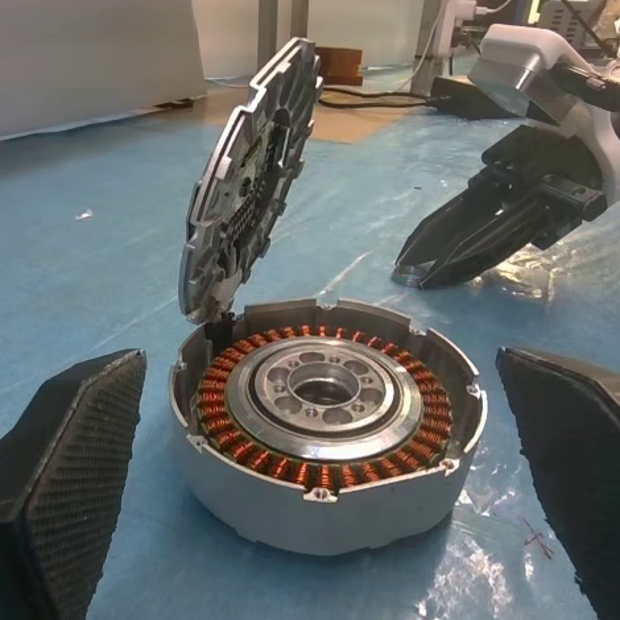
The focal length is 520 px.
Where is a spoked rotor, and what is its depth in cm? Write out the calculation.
Pixel: (247, 199)
Opposite edges: (187, 317), (308, 40)
Size in the image = √((308 - 187)² + (317 - 40)²) = 302 px
Actual size ≈ 8.6 cm
Depth = focal length · actual size / size in the image = 520 · 8.6 / 302 = 14.8 cm
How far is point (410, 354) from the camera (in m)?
0.177
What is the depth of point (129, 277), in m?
0.284
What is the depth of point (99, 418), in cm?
8.0
